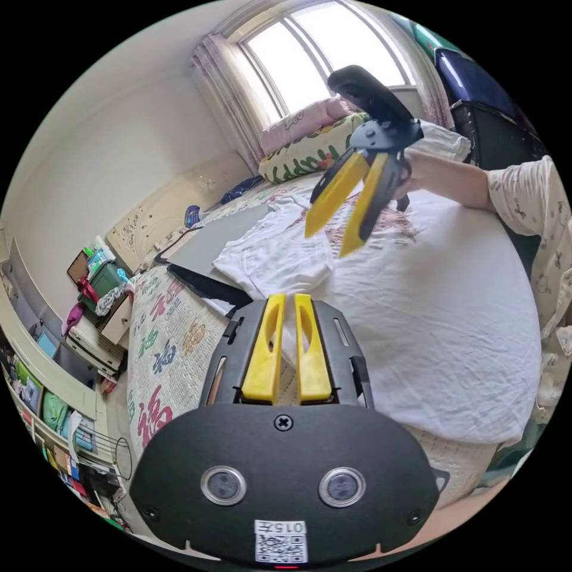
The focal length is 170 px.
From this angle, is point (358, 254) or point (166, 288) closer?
point (358, 254)

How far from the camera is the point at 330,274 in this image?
319 mm

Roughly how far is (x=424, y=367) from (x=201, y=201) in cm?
319.1

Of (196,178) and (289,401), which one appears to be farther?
(196,178)

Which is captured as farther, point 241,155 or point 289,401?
point 241,155

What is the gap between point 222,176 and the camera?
2490 mm

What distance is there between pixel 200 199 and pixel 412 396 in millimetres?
3217

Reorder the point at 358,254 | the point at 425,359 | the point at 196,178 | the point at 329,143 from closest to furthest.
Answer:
the point at 425,359 < the point at 358,254 < the point at 329,143 < the point at 196,178

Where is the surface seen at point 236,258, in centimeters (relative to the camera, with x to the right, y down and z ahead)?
(-17.6, -11.4, 53.8)

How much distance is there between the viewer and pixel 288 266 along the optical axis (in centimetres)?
39.1

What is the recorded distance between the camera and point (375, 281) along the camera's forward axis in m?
0.266

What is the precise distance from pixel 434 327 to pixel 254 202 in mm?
1434

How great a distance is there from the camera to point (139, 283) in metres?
1.401

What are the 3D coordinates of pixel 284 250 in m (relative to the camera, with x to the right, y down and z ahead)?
(-0.012, -0.114, 0.446)

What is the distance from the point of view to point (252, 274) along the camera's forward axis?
0.429 m

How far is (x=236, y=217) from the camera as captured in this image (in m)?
1.056

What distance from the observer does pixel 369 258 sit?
306mm

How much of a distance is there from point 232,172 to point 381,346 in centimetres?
353.4

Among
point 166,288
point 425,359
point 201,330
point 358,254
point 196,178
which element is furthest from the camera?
point 196,178

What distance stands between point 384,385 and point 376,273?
18.7 centimetres

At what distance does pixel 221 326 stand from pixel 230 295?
0.086 metres

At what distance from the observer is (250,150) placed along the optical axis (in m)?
2.240

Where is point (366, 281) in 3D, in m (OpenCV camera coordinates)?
(0.135, -0.019, 0.274)
